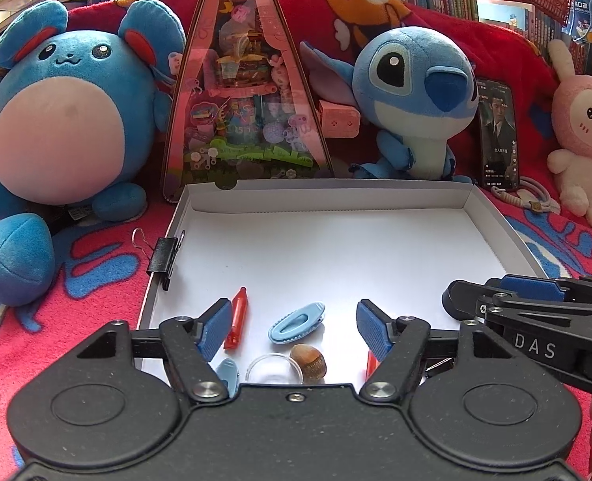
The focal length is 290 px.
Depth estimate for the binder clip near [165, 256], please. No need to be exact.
18 cm

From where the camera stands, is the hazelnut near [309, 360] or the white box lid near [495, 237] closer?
the hazelnut

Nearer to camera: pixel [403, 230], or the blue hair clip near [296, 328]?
the blue hair clip near [296, 328]

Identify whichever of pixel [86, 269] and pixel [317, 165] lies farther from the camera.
pixel [317, 165]

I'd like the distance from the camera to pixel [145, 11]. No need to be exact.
18 cm

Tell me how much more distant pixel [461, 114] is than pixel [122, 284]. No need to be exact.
4 cm

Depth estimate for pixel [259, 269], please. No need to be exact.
22 cm

